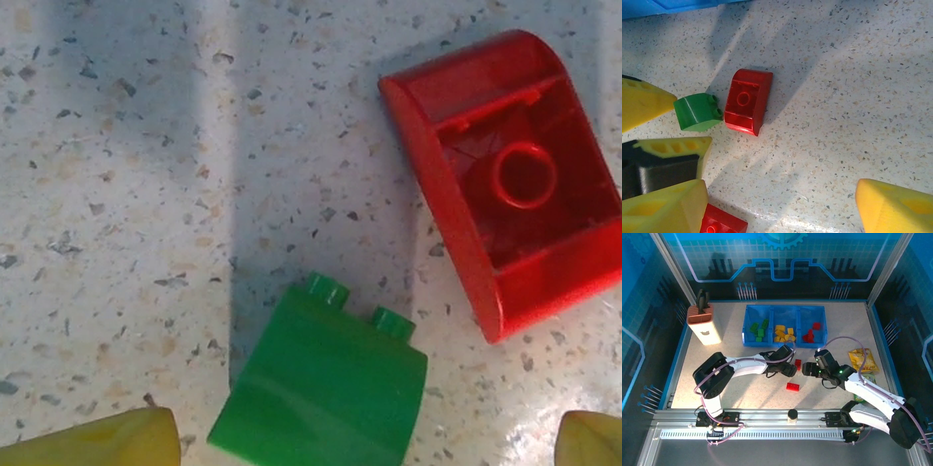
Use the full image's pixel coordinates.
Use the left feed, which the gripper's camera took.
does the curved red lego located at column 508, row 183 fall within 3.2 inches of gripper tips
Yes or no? Yes.
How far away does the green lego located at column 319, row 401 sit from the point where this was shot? 3.5 inches.
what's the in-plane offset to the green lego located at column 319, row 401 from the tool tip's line Left: 0.3 inches and up: 0.4 inches.
